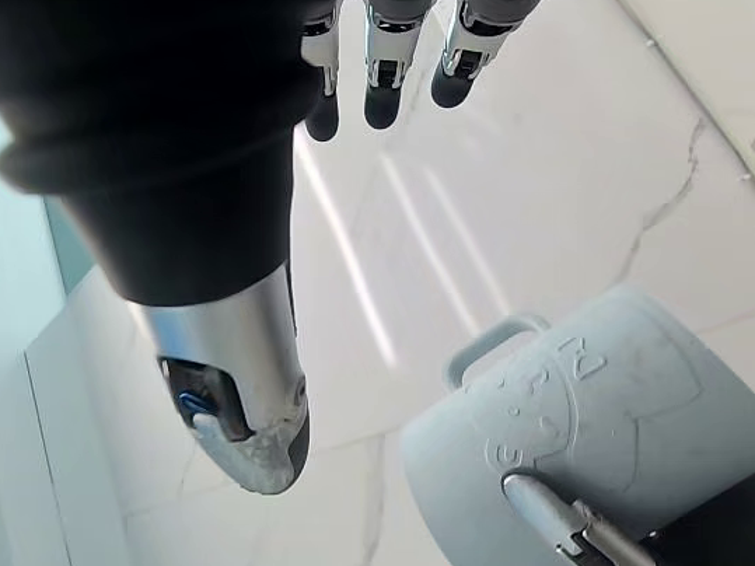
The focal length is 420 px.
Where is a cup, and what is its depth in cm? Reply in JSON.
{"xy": [614, 406], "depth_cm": 14.5}
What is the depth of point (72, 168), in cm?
4.8
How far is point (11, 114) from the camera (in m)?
0.047
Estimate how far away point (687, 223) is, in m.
0.547
